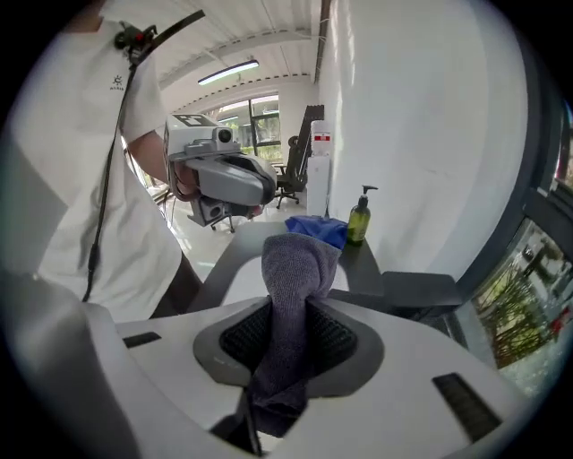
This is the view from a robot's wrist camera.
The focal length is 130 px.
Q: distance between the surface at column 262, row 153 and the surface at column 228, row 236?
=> Just about 3.119 m.
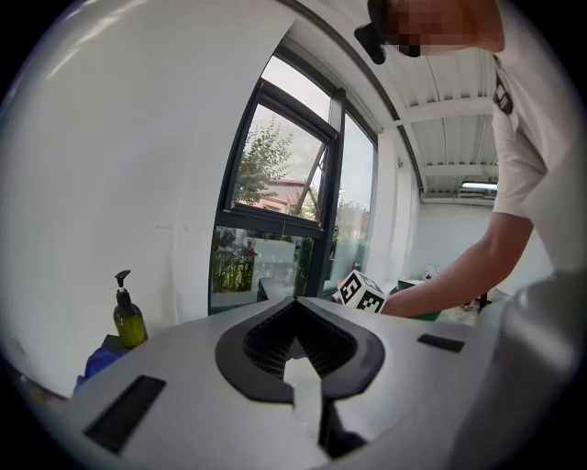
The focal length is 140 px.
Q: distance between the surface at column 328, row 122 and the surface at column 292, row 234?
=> Just about 1.112 m.
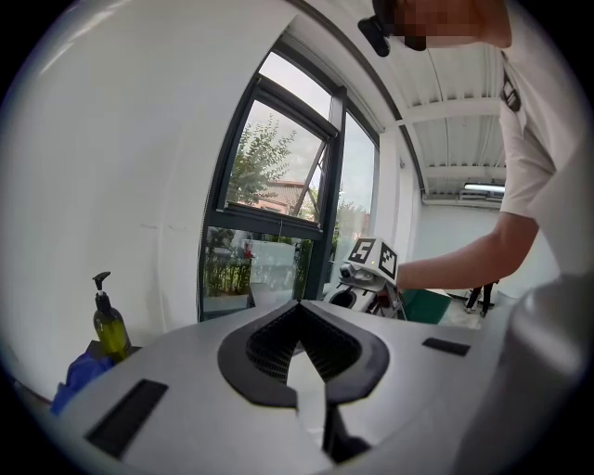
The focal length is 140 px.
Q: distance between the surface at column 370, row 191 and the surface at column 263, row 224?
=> Just about 1.638 m.
